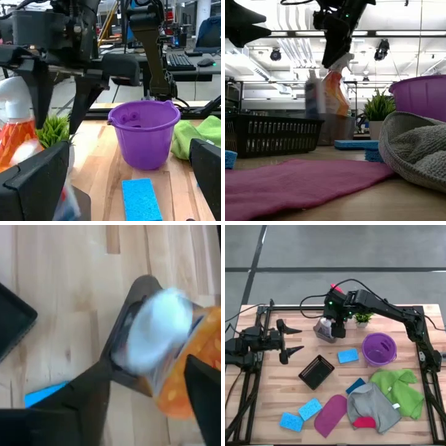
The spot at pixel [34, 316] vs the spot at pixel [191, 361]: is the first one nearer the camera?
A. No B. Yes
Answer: A. No
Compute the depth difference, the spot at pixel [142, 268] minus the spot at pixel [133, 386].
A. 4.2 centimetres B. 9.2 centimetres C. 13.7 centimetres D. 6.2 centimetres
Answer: B. 9.2 centimetres
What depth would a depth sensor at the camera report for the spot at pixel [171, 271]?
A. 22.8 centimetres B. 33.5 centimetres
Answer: B. 33.5 centimetres
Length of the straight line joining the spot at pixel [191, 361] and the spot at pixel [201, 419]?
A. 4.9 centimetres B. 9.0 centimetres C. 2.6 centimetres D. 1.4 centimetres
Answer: C. 2.6 centimetres
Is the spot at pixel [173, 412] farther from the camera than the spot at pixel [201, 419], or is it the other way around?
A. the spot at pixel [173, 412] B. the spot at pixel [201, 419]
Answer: A. the spot at pixel [173, 412]
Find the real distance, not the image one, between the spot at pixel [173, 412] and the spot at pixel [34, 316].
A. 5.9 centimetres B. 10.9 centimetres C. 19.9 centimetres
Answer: C. 19.9 centimetres
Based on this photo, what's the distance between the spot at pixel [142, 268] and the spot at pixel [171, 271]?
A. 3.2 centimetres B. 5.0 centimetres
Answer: B. 5.0 centimetres
